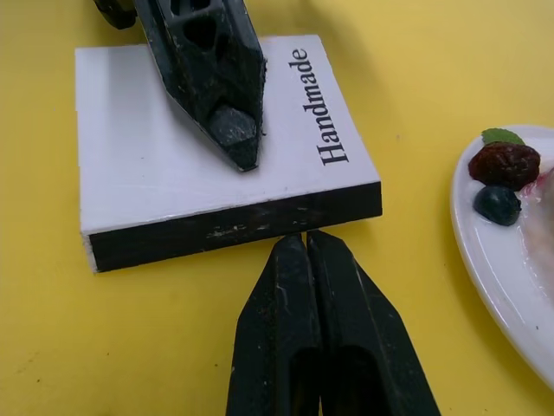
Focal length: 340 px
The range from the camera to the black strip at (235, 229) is 0.093 m.
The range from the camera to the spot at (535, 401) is 0.096 m.
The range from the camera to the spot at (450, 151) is 0.141 m.
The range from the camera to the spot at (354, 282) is 0.073 m.
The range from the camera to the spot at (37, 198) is 0.094 m.
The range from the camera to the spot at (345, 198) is 0.101 m.
